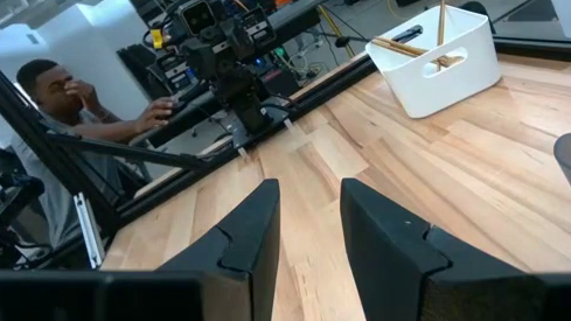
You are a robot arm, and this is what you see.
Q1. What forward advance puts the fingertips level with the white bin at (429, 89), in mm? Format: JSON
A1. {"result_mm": 368}

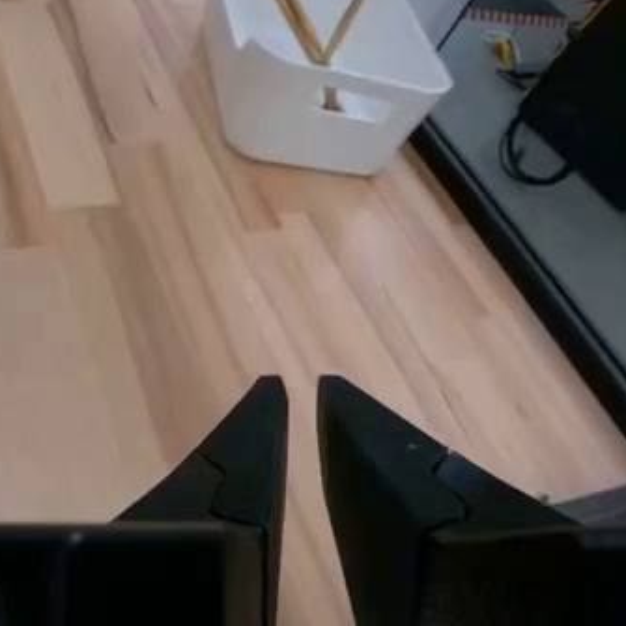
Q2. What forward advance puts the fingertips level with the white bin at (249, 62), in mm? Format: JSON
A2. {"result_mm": 294}

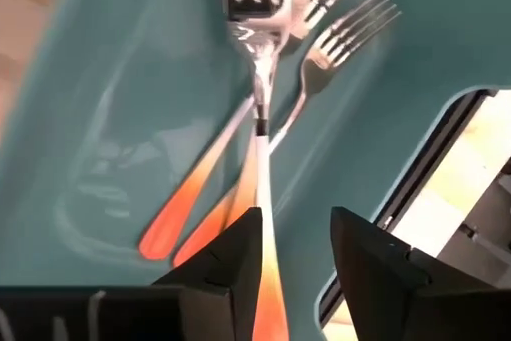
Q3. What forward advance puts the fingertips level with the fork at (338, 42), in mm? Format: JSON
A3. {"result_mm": 78}

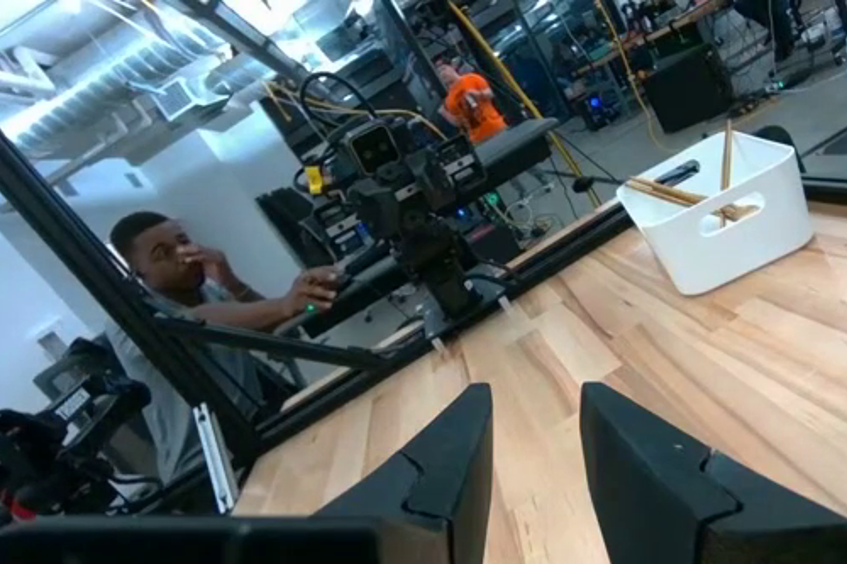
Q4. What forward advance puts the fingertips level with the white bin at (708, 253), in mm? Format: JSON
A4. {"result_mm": 368}

